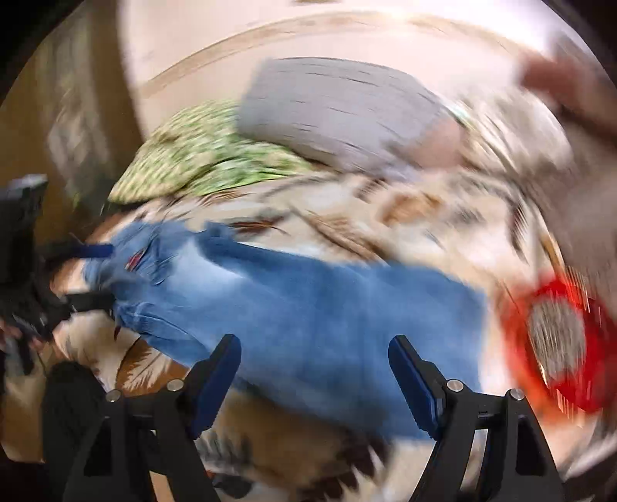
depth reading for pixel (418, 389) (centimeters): 7.8
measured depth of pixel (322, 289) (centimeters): 24.4
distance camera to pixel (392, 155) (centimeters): 48.3
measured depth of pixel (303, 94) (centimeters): 50.5
